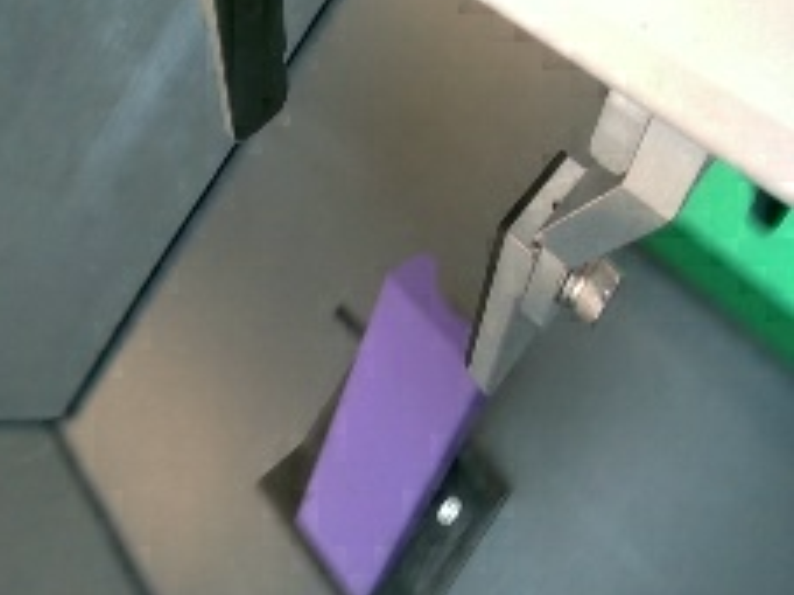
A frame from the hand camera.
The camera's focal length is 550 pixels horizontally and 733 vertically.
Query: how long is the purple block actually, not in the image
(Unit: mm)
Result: 152 mm
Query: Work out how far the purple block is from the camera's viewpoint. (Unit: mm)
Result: 264 mm
